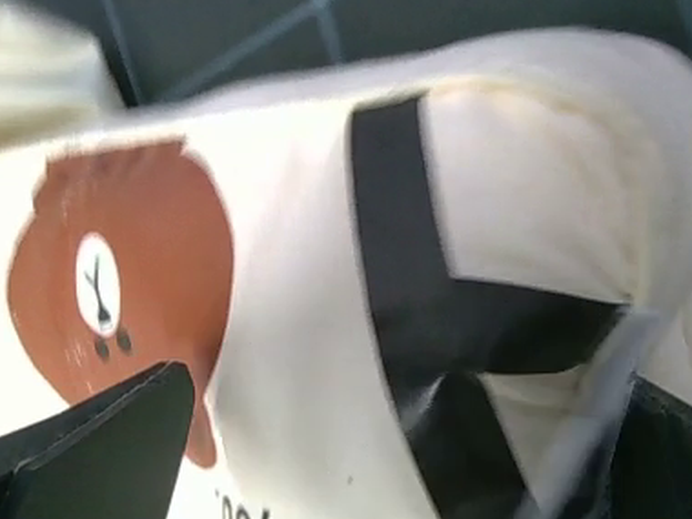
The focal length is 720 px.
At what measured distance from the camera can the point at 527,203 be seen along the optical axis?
114 mm

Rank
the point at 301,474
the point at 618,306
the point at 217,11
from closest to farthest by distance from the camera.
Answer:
the point at 618,306 → the point at 301,474 → the point at 217,11

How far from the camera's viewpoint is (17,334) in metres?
0.220

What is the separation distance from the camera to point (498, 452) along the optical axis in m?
0.114

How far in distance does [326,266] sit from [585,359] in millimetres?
50

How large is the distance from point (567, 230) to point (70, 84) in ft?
0.707

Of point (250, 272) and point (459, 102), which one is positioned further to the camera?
point (250, 272)

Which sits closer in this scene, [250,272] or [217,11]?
[250,272]

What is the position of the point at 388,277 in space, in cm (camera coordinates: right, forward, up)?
(0.8, 12.5, -0.3)

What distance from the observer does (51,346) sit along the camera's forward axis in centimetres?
20.5

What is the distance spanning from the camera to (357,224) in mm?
132

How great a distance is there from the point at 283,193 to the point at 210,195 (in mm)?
22

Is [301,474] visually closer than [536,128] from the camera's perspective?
No

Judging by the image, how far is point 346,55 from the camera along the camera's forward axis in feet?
0.742

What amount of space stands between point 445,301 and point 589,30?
9.6 centimetres

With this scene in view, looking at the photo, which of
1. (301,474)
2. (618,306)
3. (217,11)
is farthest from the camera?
(217,11)

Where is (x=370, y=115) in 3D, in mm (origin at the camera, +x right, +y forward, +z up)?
(5, 137, 27)

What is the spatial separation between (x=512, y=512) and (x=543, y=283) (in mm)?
39

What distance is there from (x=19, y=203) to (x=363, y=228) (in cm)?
13.0

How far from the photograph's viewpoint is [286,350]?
140mm

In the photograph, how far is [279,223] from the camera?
0.476 feet

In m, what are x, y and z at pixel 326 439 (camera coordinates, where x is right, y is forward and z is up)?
(-0.003, 0.132, -0.034)

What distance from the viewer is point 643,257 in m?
0.111
